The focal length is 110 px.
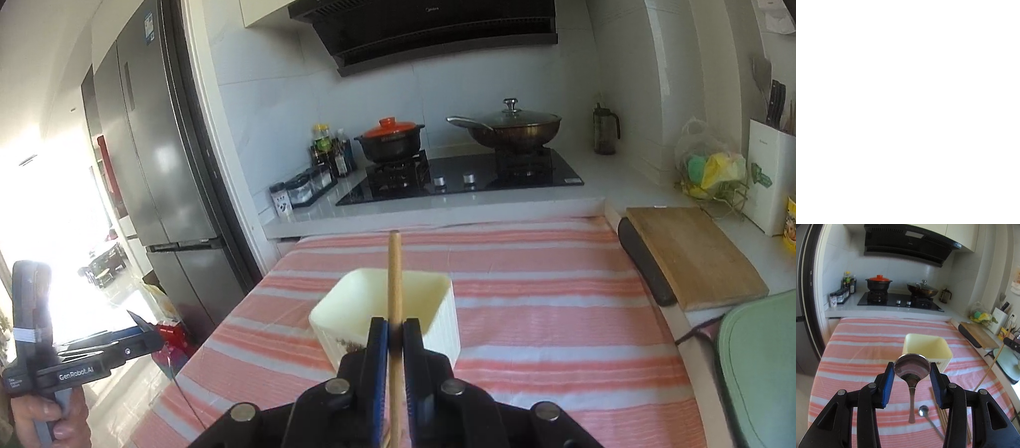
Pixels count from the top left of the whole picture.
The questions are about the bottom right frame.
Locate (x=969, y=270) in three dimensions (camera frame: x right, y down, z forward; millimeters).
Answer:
(640, -698, 833)

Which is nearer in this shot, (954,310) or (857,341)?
(857,341)

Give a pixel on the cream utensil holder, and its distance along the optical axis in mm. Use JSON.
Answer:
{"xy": [926, 347], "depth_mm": 427}

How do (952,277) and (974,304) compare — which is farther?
(952,277)

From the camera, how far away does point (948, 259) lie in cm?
103.4

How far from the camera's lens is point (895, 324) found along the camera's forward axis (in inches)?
27.12

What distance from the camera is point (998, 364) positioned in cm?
42.2

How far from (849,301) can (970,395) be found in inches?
37.84

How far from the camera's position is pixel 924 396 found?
32.3 cm

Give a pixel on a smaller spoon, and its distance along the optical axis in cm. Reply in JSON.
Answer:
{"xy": [923, 411], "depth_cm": 26.3}

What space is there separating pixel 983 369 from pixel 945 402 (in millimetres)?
591

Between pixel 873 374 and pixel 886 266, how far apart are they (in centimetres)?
112.3

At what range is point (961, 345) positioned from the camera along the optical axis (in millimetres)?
626

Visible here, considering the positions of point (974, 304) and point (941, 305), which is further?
point (941, 305)

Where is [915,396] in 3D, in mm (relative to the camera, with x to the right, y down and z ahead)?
(25, 208, 321)

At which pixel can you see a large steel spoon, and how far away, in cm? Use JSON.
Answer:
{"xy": [912, 368], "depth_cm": 11.2}

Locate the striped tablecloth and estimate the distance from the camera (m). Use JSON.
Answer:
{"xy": [864, 348], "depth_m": 0.460}

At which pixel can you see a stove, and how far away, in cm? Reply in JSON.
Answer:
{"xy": [898, 301], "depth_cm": 83.9}

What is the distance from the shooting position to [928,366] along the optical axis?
0.12 metres

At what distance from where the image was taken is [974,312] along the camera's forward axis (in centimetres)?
89.1

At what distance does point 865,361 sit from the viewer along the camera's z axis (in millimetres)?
402

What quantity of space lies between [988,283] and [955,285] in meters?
0.41
